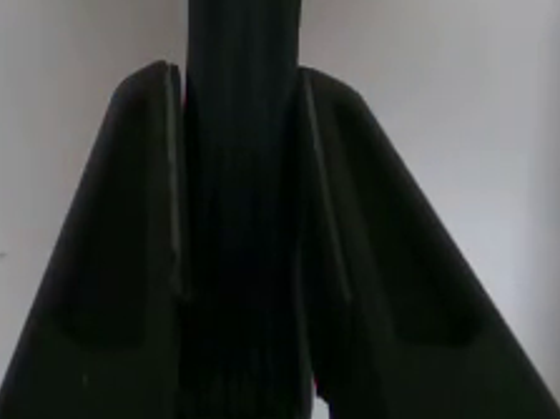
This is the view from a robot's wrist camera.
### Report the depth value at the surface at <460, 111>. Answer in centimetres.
about 28.7 cm

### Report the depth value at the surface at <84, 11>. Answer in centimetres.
about 27.0 cm

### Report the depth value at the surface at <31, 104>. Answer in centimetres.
about 27.5 cm

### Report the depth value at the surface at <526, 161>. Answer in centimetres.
about 29.1 cm

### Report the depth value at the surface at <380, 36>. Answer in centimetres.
about 28.0 cm

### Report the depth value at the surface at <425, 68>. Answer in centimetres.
about 28.4 cm

